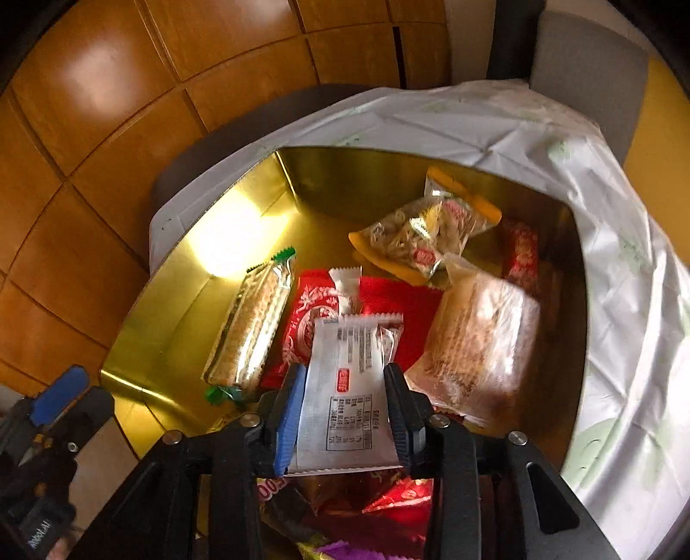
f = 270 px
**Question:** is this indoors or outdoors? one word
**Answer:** indoors

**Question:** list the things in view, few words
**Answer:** gripper, gold container, wrapped snacks, plastic table cover, wood panelling

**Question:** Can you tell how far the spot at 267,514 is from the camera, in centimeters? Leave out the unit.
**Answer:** 8.9

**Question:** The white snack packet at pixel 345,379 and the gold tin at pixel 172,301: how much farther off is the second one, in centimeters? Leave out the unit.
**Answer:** 8.6

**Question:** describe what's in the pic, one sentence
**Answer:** A gripper is holding a white packet over a shiny gold container filled with assorted wrapped snacks.

